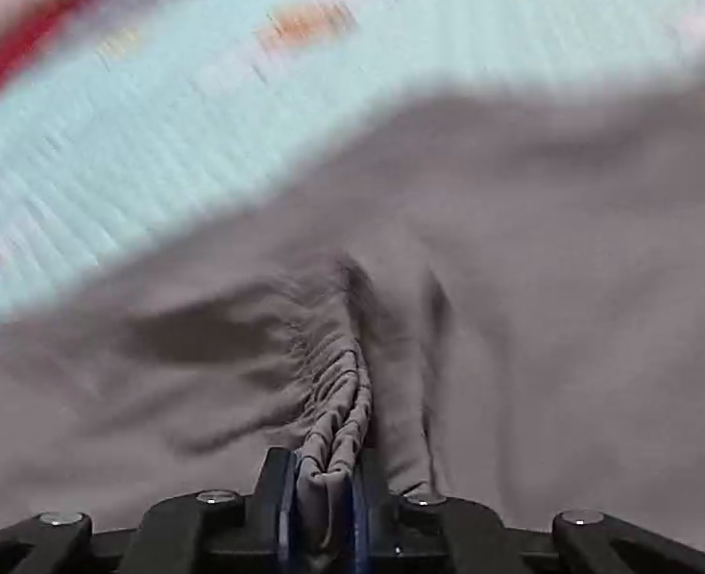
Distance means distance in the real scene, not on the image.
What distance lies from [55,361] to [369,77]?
0.262 m

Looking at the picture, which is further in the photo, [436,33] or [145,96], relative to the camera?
[145,96]

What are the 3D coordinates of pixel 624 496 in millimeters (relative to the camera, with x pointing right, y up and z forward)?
(57, -43, 136)

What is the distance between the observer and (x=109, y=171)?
52.0cm

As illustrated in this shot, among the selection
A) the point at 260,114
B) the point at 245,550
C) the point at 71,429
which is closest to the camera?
the point at 245,550

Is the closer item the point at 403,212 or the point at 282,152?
the point at 403,212

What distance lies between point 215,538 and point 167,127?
0.480m

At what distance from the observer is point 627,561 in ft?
0.264

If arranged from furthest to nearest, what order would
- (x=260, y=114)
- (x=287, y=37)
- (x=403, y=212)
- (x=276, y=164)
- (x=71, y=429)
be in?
(x=287, y=37) > (x=260, y=114) > (x=276, y=164) > (x=403, y=212) > (x=71, y=429)

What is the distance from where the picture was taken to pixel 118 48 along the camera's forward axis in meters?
0.898

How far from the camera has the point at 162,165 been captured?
1.536 ft

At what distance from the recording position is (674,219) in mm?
189

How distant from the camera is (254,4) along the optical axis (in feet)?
2.398

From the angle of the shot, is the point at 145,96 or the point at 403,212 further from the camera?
the point at 145,96

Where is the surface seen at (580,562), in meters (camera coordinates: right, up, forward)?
(0.028, -0.033, 0.079)

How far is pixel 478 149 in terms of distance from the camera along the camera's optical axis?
27.2 cm

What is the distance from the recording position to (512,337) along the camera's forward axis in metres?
0.181

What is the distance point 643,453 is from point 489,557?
0.079 meters

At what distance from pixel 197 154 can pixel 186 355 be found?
0.878 feet

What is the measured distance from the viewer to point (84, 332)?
9.94 inches

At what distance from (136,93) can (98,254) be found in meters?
0.312

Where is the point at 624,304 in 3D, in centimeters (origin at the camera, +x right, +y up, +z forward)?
(6.7, -0.4, 16.7)

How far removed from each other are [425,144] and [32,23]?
153.9cm
